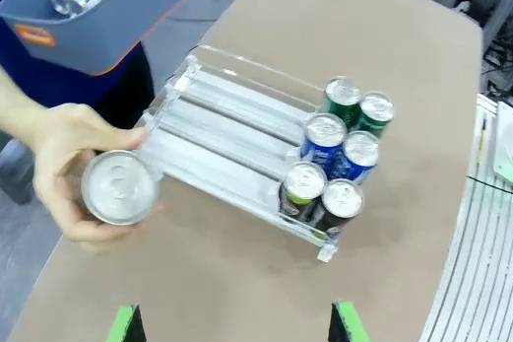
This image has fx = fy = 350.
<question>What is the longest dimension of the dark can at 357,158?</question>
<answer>68 mm</answer>
